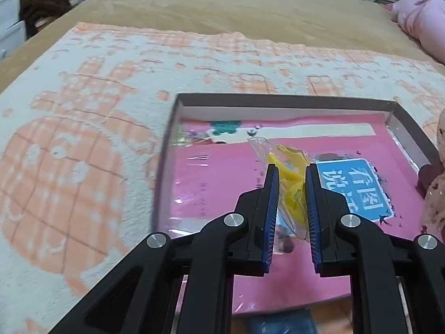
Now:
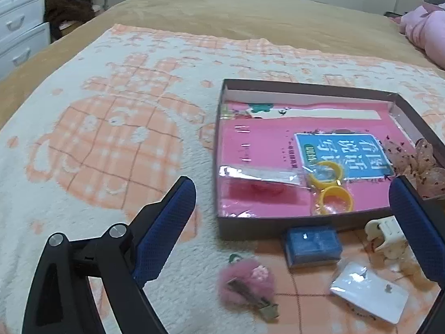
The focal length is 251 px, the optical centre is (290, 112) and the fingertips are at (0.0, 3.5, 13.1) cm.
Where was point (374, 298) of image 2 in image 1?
out of view
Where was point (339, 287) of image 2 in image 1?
out of view
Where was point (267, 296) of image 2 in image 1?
out of view
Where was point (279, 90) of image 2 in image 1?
[248, 104]
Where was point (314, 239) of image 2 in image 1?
[283, 332]
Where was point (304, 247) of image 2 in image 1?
out of view
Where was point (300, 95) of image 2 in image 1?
[274, 109]
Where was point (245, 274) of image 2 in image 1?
out of view
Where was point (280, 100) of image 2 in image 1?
[249, 116]
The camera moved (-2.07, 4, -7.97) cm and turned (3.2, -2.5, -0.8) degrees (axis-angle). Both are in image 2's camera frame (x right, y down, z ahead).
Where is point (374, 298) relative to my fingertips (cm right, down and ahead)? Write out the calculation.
Same point in image 1: out of view, so can't triangulate
Depth by eye ~ 14.8 cm
Right of the camera ~ 6.5 cm
Down from the camera ~ 14.5 cm
Offset = (right, down, depth) - fingertips = (6.5, 14.5, 14.8) - (0.0, 3.5, 13.1) = (6.5, 11.0, 1.7) cm
Between the fingers? no
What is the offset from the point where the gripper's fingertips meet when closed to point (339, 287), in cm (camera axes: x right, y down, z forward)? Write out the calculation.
Same point in image 1: out of view, so can't triangulate
Depth by eye ~ 15.7 cm
Right of the camera ~ 3.8 cm
Down from the camera ~ 13.5 cm
Offset = (right, down, depth) - fingertips = (3.8, 13.5, 15.7) - (0.0, 3.5, 13.1) = (3.8, 10.0, 2.6) cm
Between the fingers? no
